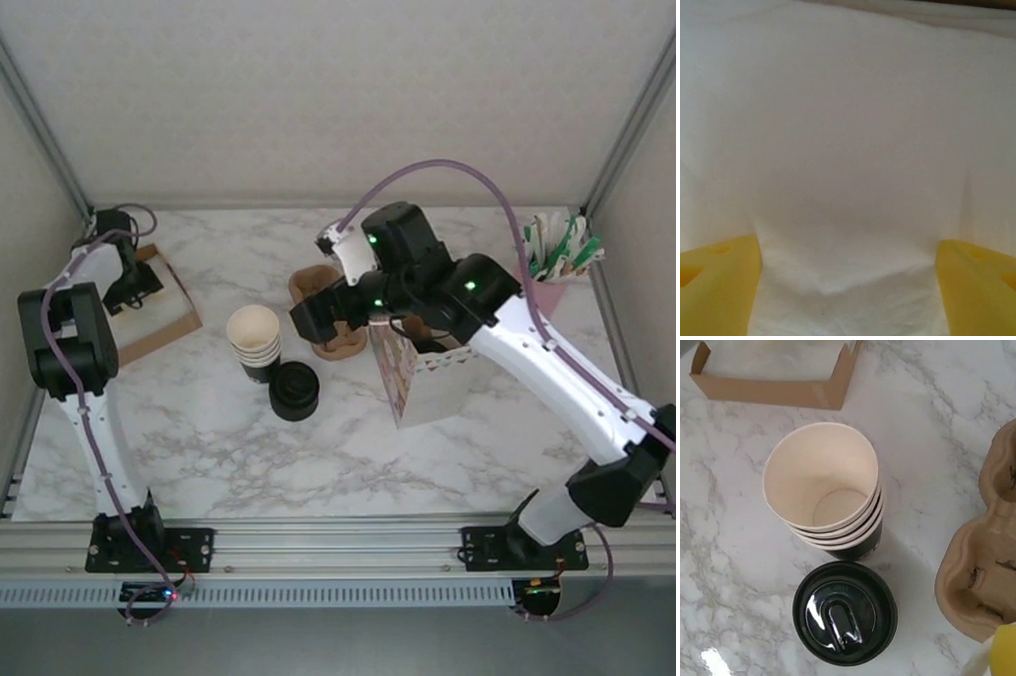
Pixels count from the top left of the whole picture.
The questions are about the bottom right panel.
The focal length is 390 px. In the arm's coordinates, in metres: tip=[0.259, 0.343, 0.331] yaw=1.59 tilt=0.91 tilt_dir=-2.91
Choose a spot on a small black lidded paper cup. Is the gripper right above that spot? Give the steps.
Small black lidded paper cup: pixel (845, 613)
Going straight down, the gripper lands at: (888, 671)
Gap right in the picture: about -0.026 m
Gap up in the picture: about 0.044 m
Picture right, in the arm's axes = (cos(yaw), sin(yaw)) = (cos(1.59), sin(1.59)) = (-0.019, 1.000)
Picture up, in the arm's axes = (-sin(yaw), cos(yaw)) = (-1.000, -0.019)
Move = gap right * picture right + gap up * picture up = -0.026 * (-0.019, 1.000) + 0.044 * (-1.000, -0.019) = (-0.044, -0.027) m
New position = tip + move = (0.259, 0.343) + (-0.044, -0.027) = (0.215, 0.316) m
Length of the move = sqrt((-0.044)^2 + (-0.027)^2) = 0.052 m
Lined up (within 0.02 m)? 0.052 >= 0.02, so no
